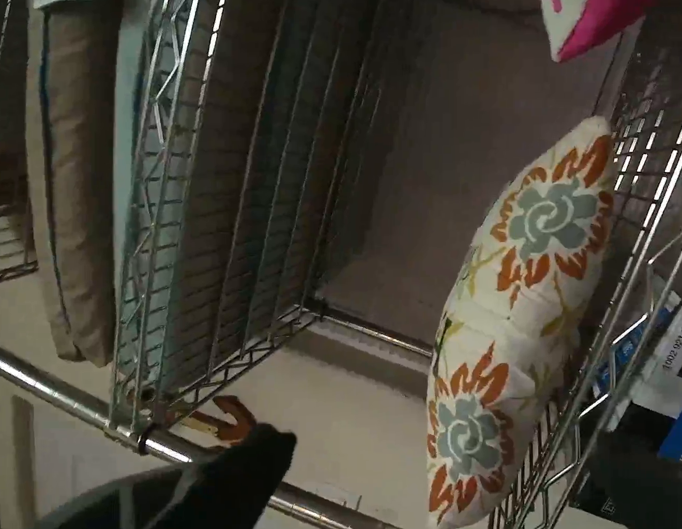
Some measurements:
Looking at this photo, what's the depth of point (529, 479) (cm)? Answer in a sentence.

In camera coordinates, point (529, 479) has a depth of 34.8 cm.

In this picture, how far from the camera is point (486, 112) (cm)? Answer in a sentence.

The estimated depth of point (486, 112) from the camera is 85.1 cm.

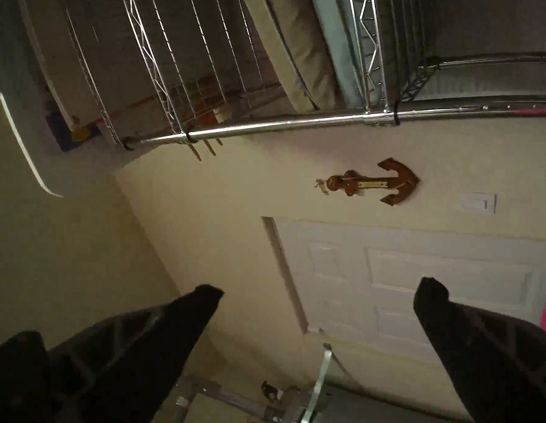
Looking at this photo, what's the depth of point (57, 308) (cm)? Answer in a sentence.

In camera coordinates, point (57, 308) has a depth of 165.2 cm.

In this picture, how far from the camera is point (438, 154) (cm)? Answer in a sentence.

The estimated depth of point (438, 154) from the camera is 79.4 cm.

